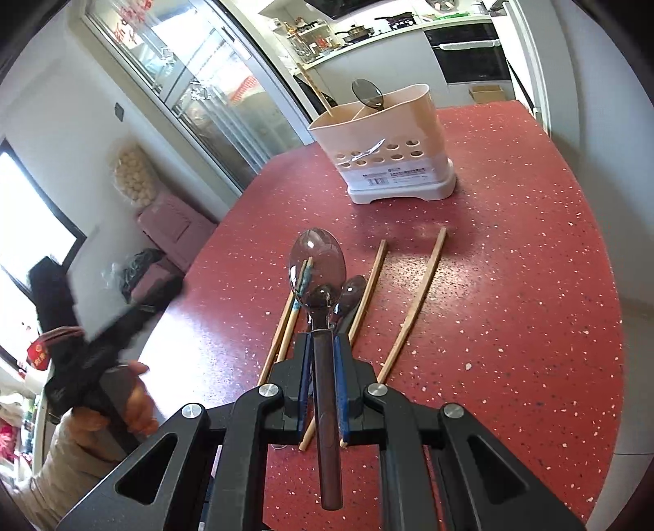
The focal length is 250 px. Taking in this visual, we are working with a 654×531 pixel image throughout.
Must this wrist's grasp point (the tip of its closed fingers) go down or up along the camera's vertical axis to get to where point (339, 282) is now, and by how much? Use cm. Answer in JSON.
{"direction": "up", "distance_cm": 3.4}

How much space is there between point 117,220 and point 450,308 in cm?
176.3

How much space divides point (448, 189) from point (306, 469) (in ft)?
1.10

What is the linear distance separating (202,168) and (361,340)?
126.2cm

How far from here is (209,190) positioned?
1.21 meters

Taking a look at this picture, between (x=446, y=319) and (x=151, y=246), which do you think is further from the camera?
(x=151, y=246)

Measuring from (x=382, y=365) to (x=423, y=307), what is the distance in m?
0.06

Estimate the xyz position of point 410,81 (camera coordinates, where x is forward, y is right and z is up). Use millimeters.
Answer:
(1381, 695, 1505)

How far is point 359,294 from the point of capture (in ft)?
0.83

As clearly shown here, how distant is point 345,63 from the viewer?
4.852 feet

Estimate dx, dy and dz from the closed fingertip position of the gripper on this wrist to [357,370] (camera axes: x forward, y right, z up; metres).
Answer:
(-0.041, 0.013, 0.002)

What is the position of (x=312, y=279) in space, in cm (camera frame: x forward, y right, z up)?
(13.4, -0.4, 0.0)

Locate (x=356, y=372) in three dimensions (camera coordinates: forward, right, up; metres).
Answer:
(0.087, 0.013, -0.034)

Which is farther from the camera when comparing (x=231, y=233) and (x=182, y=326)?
(x=231, y=233)

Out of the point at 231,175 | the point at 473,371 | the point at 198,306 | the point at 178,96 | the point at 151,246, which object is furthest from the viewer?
the point at 151,246

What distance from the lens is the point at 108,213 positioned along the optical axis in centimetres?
112.7

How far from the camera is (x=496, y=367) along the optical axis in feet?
0.48

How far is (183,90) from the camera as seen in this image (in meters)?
0.69

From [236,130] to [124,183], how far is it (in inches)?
35.79

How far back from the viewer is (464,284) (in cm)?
20.1

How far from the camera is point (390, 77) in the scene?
1434 mm

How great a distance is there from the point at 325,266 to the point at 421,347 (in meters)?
0.12

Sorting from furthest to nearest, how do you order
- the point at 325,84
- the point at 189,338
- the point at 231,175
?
1. the point at 325,84
2. the point at 231,175
3. the point at 189,338

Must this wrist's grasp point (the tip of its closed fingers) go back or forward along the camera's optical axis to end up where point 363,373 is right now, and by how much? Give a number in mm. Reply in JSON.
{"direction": "back", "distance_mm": 42}

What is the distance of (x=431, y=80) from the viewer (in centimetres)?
128.4

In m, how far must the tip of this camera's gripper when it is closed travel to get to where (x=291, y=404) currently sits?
0.06

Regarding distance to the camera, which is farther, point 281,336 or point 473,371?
point 281,336
